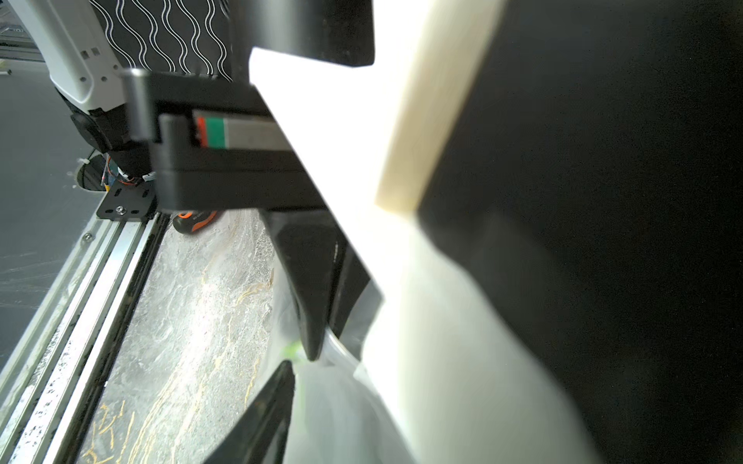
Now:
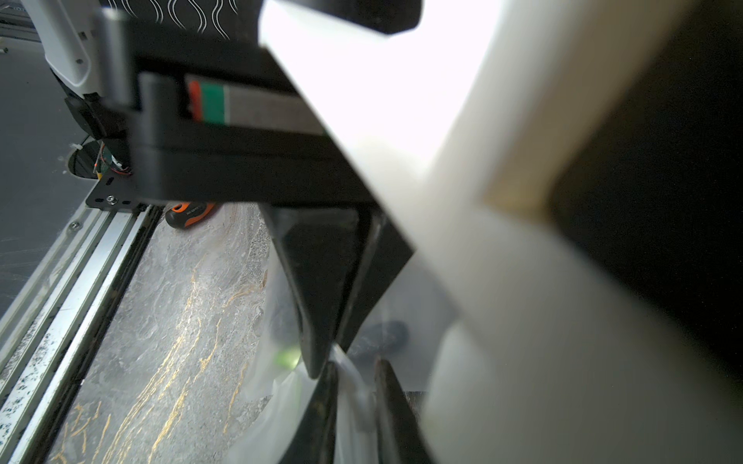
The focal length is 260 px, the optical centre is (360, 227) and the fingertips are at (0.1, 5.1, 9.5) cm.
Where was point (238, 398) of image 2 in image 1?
[253, 391]
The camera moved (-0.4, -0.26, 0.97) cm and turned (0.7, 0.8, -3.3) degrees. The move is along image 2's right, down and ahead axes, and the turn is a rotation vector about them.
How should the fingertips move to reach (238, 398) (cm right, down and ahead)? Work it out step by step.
Match in image 1: (253, 391)
Lens distortion: small
Without the rotation = (253, 391) rotated by (-0.7, -0.8, 3.3) degrees = (238, 390)
Shift in y = 390 - 398 = -8 px, too small to triangulate
Depth by eye ≈ 29.0 cm
Right of the camera ≈ -13.5 cm
Down from the camera ≈ 17.8 cm
Offset = (right, down, depth) - fingertips = (-13.5, 17.8, 29.0) - (0.1, 5.1, 9.5) = (-13.6, 12.7, 19.5) cm
Between the fingers? no
